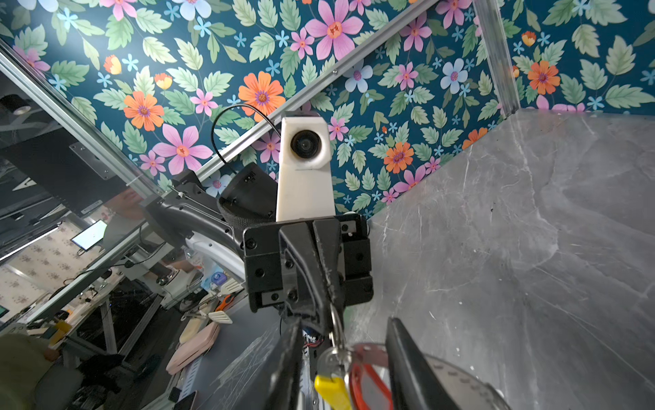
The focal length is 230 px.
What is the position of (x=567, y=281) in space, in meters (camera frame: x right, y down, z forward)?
(0.319, 0.112, 0.327)

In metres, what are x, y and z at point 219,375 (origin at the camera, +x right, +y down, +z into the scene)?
(-0.313, 0.420, 0.579)

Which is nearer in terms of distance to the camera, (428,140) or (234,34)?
(234,34)

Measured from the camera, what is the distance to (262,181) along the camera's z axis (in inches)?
9.95

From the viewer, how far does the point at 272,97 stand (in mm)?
626

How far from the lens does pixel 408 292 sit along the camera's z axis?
1.507ft

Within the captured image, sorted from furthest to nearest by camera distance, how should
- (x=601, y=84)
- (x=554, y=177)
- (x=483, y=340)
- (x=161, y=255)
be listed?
(x=161, y=255)
(x=601, y=84)
(x=554, y=177)
(x=483, y=340)

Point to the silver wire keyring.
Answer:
(337, 356)

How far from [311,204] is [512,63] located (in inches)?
31.28

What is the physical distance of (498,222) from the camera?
458 mm

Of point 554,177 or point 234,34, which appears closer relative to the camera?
point 554,177

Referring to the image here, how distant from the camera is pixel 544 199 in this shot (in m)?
0.438

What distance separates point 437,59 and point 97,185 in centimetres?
105.1

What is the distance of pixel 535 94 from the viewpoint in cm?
65.5

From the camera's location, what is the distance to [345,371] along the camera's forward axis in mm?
100

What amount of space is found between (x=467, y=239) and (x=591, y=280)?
0.182 meters

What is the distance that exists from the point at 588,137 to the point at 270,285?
2.212 ft

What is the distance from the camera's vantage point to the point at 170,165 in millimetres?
636
